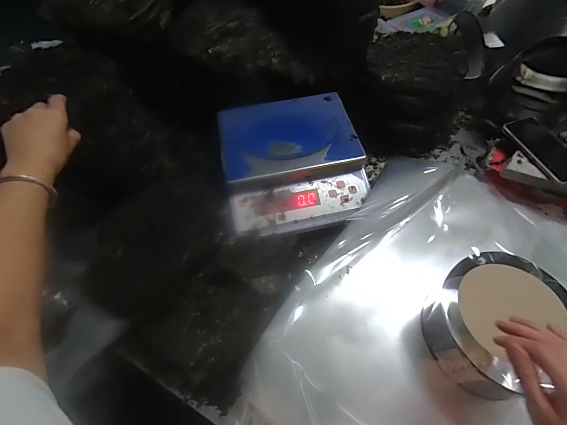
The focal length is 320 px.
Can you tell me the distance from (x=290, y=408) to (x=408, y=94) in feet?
2.012

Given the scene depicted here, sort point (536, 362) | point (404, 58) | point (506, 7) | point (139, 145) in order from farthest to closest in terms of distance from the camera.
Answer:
point (506, 7)
point (404, 58)
point (139, 145)
point (536, 362)

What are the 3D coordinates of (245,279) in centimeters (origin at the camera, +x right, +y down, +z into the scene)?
(-6.5, 11.3, 53.8)

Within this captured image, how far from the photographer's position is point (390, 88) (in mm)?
644

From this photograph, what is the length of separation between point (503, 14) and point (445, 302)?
32.38 inches

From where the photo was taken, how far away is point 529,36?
2.578 feet

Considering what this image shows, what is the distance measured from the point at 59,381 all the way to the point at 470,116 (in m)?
1.011

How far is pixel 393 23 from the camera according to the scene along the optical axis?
0.925 metres

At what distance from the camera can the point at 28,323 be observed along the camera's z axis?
0.973 ft

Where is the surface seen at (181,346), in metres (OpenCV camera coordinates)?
(-0.157, 0.207, 0.491)

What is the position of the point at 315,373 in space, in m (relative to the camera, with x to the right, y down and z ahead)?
(0.052, 0.260, 0.513)

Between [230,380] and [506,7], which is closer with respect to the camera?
[230,380]

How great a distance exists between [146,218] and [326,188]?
0.334 metres

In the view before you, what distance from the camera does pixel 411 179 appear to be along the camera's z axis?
0.657 m

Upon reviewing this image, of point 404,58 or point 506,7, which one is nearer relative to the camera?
point 404,58

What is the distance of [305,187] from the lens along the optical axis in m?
0.619

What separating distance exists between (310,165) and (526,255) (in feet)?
1.478

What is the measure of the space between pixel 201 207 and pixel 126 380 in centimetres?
31.8

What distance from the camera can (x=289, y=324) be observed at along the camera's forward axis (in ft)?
1.752

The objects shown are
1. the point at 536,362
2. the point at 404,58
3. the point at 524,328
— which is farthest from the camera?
the point at 404,58

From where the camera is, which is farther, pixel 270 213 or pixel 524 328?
pixel 270 213

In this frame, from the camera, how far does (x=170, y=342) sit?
0.495m

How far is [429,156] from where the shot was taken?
0.738 metres
